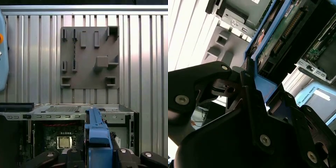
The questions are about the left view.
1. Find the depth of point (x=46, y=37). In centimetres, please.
49.5
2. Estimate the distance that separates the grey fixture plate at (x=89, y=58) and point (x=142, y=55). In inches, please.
7.6
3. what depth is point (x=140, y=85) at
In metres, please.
0.484
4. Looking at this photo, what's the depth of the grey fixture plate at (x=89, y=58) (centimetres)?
48.0
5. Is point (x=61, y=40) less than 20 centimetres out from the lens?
nope
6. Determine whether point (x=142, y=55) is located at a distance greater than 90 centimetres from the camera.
nope
